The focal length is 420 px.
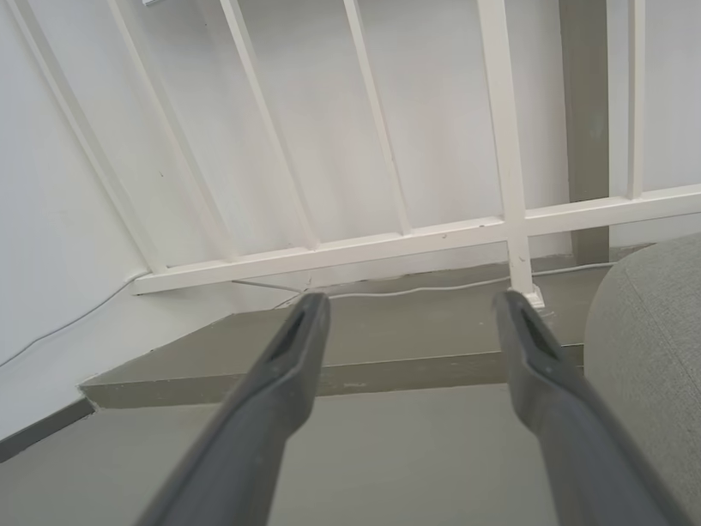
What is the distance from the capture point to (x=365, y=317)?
0.94 metres

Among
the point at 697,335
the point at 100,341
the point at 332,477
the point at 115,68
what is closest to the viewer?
the point at 697,335

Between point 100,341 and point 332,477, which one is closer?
point 332,477

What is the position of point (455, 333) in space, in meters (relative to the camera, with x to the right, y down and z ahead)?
(0.200, 0.134, 0.780)

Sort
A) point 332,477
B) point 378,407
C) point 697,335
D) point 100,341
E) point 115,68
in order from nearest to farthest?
point 697,335, point 332,477, point 378,407, point 115,68, point 100,341

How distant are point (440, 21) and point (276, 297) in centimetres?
75.8

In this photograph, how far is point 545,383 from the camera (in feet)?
0.24

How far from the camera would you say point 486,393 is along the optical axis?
714 millimetres

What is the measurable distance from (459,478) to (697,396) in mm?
412

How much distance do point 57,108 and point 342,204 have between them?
0.61m

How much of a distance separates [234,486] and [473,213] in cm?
99.8

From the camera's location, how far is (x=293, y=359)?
0.09 meters

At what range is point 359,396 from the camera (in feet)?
2.65

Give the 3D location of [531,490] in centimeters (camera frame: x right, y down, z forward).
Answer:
(24.5, 30.9, 53.5)

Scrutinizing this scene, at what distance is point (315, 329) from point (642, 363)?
336 millimetres

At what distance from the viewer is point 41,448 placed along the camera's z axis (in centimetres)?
97.7

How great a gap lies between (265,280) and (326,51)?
56.1 cm

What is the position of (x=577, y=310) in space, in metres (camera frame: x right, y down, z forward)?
(0.418, 0.087, 0.726)

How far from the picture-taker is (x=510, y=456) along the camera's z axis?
0.59 metres

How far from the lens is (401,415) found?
73.2cm

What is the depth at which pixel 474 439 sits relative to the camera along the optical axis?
0.64 metres

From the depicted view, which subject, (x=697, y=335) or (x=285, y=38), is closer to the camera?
(x=697, y=335)

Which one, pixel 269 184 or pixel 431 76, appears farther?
pixel 269 184
